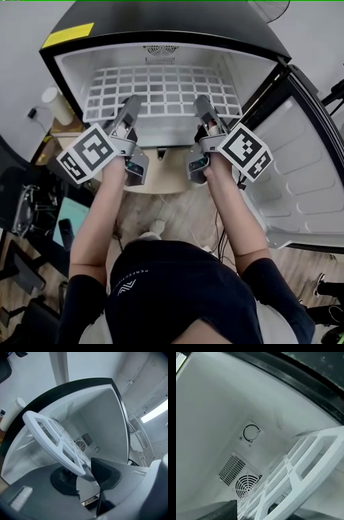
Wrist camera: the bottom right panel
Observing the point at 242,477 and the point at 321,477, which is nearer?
the point at 321,477

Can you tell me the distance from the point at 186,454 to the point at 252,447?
0.163 meters

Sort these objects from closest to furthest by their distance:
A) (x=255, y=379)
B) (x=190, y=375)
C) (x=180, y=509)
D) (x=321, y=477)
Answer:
(x=321, y=477) → (x=255, y=379) → (x=190, y=375) → (x=180, y=509)

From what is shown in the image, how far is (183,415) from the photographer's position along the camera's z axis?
5.51 inches

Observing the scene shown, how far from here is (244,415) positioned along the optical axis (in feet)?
0.963

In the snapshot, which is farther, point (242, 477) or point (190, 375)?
point (242, 477)

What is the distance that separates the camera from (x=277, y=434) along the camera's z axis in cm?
28.9

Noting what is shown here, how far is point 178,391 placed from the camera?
0.114 metres

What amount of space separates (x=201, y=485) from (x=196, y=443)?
0.654 feet

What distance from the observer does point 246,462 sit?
0.303 m

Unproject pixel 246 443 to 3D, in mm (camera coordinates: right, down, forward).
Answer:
(-35, 19, 304)

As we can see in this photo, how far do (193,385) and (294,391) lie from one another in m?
0.120

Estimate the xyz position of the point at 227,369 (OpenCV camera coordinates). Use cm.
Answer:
(-3.1, -6.7, 10.6)

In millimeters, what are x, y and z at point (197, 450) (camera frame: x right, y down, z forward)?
(-126, 27, 211)

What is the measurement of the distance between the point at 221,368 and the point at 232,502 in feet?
0.441

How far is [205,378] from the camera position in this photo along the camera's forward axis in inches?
5.19

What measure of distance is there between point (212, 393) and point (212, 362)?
0.056m

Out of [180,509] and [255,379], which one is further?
[180,509]

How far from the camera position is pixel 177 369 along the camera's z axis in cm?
10.5

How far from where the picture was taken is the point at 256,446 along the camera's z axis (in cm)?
29.9

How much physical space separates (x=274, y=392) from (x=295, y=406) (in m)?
0.021

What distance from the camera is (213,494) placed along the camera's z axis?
31.8 cm

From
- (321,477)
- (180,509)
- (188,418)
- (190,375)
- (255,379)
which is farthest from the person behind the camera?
(180,509)
